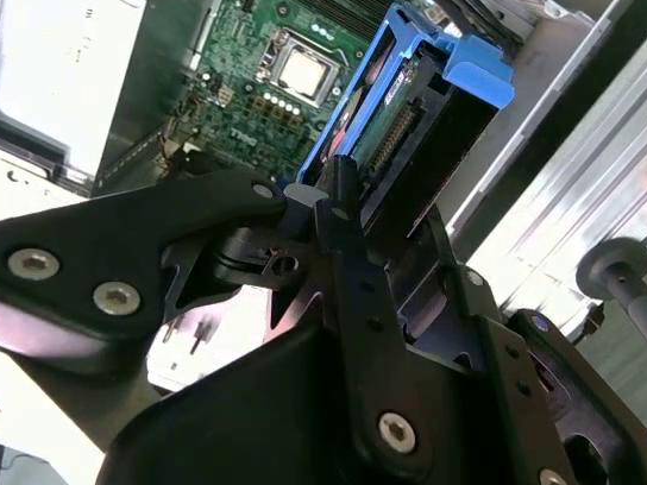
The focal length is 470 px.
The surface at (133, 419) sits 6.3 centimeters from the camera.
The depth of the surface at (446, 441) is 7.5 centimeters.
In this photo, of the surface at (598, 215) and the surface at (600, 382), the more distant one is the surface at (598, 215).
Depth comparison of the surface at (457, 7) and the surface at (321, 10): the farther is the surface at (321, 10).
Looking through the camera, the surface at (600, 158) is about 45.8 centimeters away.
